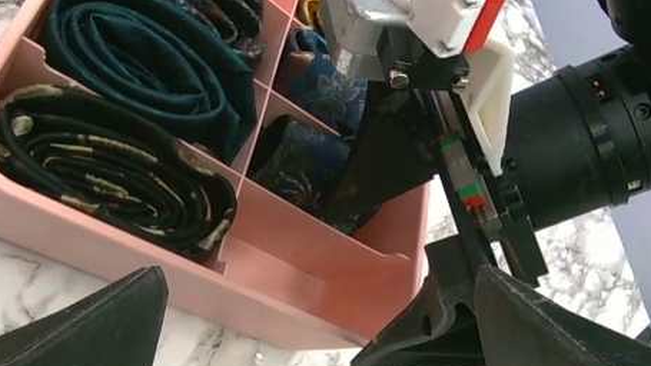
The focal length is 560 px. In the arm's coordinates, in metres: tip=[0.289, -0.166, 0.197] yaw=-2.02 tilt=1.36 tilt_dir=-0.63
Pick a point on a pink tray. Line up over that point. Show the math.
Pink tray: pixel (289, 282)
Going straight down, the gripper lands at: (91, 364)
Error right in the image: about 0.115 m
Error up in the image: about 0.064 m
Image right, in the arm's axes = (cos(yaw), sin(yaw)) = (cos(-2.02), sin(-2.02)) = (-0.434, -0.901)
Image up, in the arm's axes = (-sin(yaw), cos(yaw)) = (0.901, -0.434)
Move = error right * image right + error up * image up = 0.115 * (-0.434, -0.901) + 0.064 * (0.901, -0.434) = (0.008, -0.131) m
Goal = tip + move = (0.289, -0.166) + (0.008, -0.131) = (0.297, -0.297) m
Length of the move = sqrt(0.008^2 + (-0.131)^2) = 0.131 m
Lined up before moving (within 0.02 m)? 0.131 >= 0.02, so no
